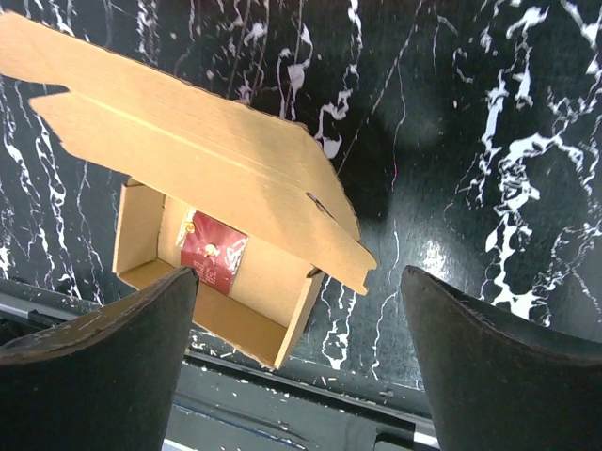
closer: the spot at pixel <50, 147> or the spot at pixel <88, 111> = The spot at pixel <88, 111>.
the spot at pixel <371, 247> distance from lens = 30 cm.
the spot at pixel <581, 344> depth value = 7 cm.
the spot at pixel <60, 233> observed depth = 44 cm.
the spot at pixel <552, 126> depth (from camera) = 23 cm.
